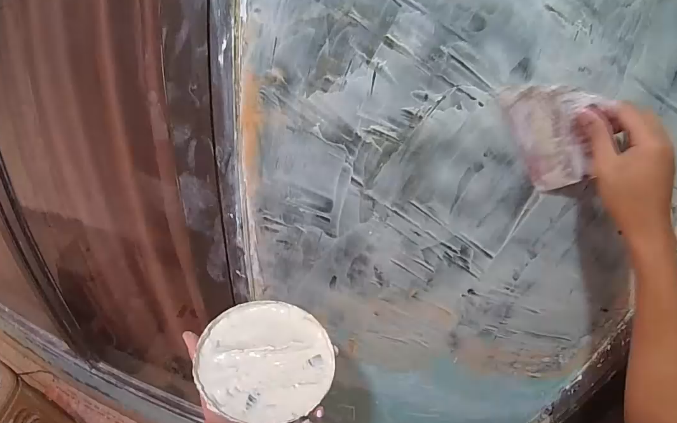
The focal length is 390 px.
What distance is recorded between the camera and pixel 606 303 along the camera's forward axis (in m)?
0.45

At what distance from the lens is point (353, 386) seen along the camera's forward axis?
0.71 meters

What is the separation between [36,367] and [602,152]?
2.42 m

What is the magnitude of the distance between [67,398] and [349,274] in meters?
1.75

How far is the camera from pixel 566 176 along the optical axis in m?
0.36

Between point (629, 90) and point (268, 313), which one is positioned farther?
point (268, 313)

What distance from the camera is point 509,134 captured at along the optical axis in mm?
367

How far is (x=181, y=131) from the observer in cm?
48.4

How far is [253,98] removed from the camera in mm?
422

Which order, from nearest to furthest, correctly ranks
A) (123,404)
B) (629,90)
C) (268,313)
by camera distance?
(629,90)
(268,313)
(123,404)

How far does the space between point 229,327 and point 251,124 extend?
23.5cm

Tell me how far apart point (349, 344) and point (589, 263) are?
1.314ft

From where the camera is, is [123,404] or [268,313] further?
[123,404]

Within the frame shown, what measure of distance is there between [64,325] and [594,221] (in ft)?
4.61

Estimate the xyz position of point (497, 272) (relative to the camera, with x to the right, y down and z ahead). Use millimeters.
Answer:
(205, 76, 472)

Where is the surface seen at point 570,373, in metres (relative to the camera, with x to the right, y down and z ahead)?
(0.401, 0.272, 0.544)

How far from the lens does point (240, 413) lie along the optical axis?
0.35 m

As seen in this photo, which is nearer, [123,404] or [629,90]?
[629,90]

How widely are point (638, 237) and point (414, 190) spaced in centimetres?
25.0

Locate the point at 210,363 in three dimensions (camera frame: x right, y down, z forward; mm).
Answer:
(-141, 163, 387)

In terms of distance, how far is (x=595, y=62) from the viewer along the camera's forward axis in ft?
0.98

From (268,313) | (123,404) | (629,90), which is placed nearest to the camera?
(629,90)

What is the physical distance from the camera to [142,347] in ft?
5.10
